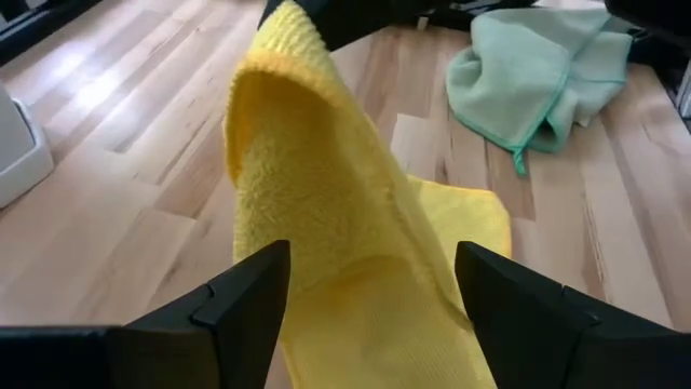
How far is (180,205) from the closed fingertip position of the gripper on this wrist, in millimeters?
215

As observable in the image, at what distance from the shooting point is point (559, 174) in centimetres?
32.3

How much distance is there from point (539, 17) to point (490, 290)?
17.84 inches

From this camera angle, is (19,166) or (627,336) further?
(19,166)

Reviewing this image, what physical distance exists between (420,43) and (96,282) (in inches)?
16.75

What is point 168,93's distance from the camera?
35.2cm

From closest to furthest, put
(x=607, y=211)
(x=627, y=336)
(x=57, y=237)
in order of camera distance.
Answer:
(x=627, y=336) → (x=57, y=237) → (x=607, y=211)

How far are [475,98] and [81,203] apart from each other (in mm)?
355

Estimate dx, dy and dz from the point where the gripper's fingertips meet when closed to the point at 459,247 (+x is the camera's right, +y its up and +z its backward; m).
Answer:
(0.024, 0.004, 0.004)

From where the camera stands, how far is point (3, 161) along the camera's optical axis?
247mm

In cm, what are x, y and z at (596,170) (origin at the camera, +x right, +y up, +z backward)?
(23.8, 2.6, -33.1)

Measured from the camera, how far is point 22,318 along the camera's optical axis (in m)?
0.213

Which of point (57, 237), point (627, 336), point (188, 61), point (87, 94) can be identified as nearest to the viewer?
point (627, 336)

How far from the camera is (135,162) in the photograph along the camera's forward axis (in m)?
0.295

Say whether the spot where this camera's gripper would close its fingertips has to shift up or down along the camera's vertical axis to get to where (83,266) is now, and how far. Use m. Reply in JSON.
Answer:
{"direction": "down", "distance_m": 0.028}

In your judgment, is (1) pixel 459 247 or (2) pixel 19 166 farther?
(2) pixel 19 166

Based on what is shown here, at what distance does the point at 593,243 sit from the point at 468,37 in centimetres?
31.8

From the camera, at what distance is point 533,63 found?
0.348 m

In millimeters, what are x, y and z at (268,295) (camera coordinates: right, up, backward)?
(-19, -23, -82)

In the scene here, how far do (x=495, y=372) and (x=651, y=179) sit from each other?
356 millimetres

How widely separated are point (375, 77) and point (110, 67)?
286 millimetres

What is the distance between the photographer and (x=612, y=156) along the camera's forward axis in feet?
1.131

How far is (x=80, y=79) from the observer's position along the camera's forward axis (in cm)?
35.5

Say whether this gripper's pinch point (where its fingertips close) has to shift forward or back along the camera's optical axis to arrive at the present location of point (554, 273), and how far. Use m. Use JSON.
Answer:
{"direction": "forward", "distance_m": 0.150}

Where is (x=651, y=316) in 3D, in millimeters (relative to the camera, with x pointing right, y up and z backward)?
(215, -84, -245)

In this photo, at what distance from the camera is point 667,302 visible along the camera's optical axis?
0.828ft

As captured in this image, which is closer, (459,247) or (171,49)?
(459,247)
